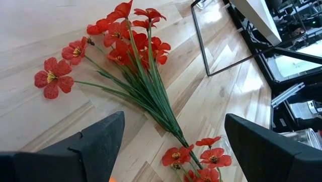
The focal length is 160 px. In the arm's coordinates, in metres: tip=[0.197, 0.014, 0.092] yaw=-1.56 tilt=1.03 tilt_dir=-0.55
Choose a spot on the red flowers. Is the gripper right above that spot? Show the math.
Red flowers: pixel (127, 48)
Where the gripper would land: (108, 141)
Gap right in the image ≈ -0.011 m, ignoring height (the point only appears right of the landing spot because of the viewpoint)
Gap up in the image ≈ 0.100 m
Image right, in the arm's axes = (cos(yaw), sin(yaw)) = (cos(-1.56), sin(-1.56)) = (0.011, -1.000)
Image up, in the arm's axes = (-sin(yaw), cos(yaw)) = (1.000, 0.011)
Move = gap right × image right + gap up × image up = -0.011 × (0.011, -1.000) + 0.100 × (1.000, 0.011) = (0.100, 0.012) m
New position = tip + move = (0.197, 0.014) + (0.100, 0.012) = (0.297, 0.026) m
Distance to move = √(0.100² + 0.012²) = 0.101 m
Lined up (within 0.02 m)? 0.101 ≥ 0.02, so no
